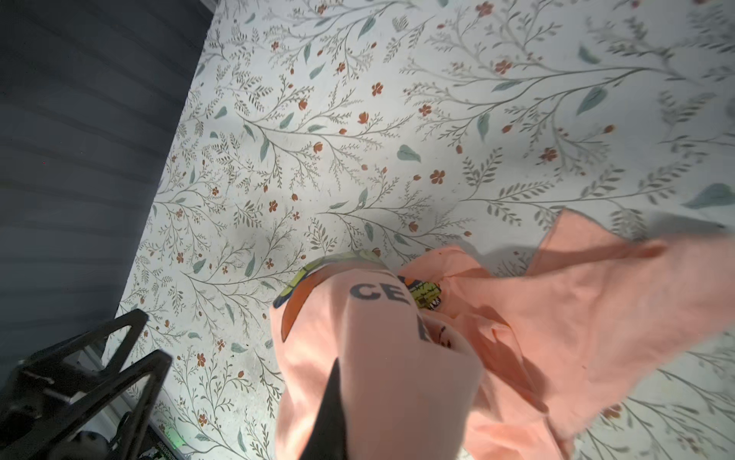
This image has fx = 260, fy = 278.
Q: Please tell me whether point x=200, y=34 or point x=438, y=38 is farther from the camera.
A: point x=200, y=34
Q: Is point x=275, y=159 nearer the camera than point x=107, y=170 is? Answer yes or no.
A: Yes
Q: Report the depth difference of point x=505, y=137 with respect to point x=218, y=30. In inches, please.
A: -8.5
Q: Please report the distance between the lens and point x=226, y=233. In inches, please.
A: 16.3
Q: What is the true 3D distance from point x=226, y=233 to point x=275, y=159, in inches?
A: 5.4
